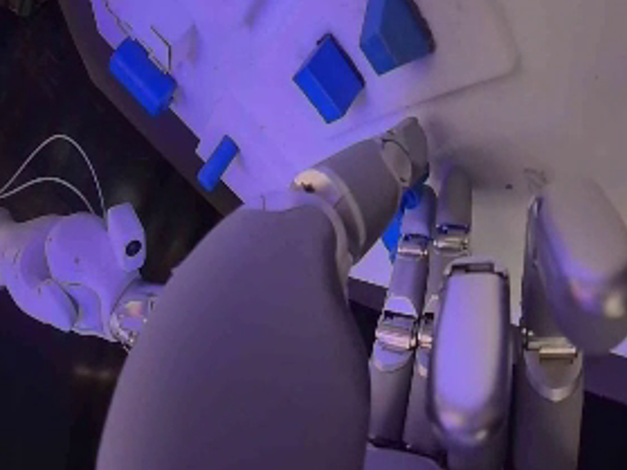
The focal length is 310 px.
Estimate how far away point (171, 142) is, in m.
0.44
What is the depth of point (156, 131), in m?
0.45
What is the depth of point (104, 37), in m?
0.25
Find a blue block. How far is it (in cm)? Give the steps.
Location: (329, 77)
Edges: (311, 55), (349, 105)
Apparent size = sqrt((349 - 311)**2 + (105 - 55)**2) = 63 px
True size ~ 2.1 cm
Distance from the camera = focal length * true size / apparent size = 310 * 2.1 / 63 = 10.3 cm
